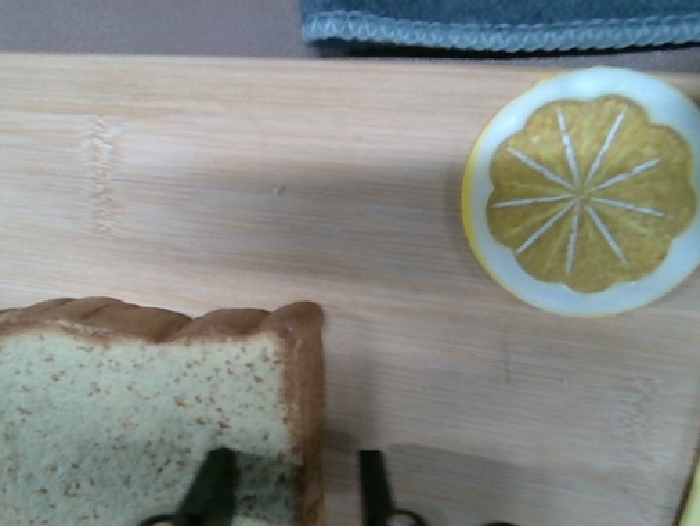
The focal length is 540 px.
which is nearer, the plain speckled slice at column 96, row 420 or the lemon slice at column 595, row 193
The lemon slice sits closer.
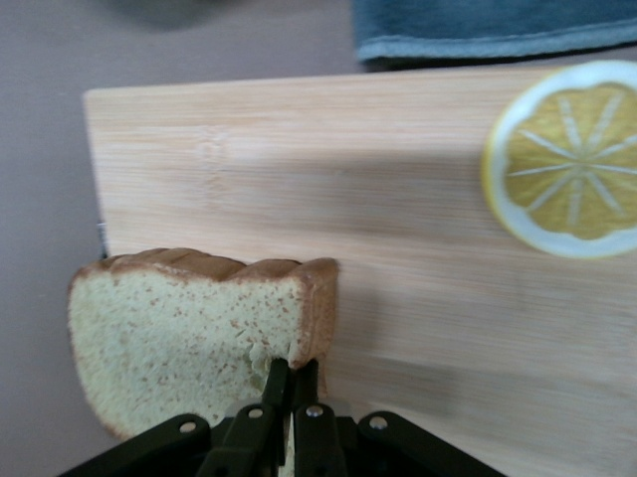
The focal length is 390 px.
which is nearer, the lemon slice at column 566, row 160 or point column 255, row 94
The lemon slice at column 566, row 160 sits closer.
